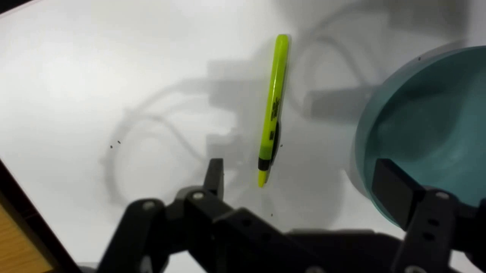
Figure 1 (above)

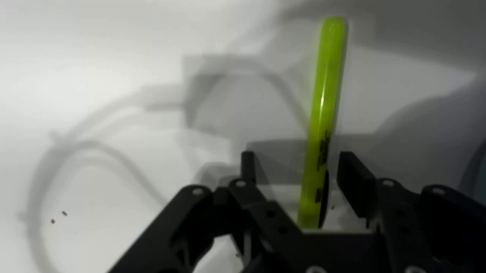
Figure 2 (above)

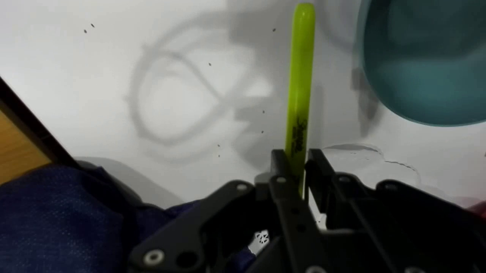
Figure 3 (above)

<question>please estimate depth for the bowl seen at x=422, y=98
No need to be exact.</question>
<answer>Approx. 0.25 m.</answer>
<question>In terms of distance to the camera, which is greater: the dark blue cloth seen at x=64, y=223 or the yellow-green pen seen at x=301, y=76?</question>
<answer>The dark blue cloth.</answer>
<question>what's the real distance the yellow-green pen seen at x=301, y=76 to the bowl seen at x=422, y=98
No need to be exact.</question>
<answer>Approx. 0.17 m.</answer>
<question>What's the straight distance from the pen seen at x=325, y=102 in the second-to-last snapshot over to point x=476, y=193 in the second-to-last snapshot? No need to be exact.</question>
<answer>Approx. 0.11 m.</answer>
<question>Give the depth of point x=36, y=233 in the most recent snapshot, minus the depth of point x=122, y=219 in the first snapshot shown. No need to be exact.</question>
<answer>0.16 m.</answer>
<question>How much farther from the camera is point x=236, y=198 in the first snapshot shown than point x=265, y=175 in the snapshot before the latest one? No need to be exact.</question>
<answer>0.14 m.</answer>
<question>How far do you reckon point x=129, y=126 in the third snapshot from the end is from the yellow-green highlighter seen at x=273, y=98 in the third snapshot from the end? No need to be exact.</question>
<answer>Approx. 0.15 m.</answer>
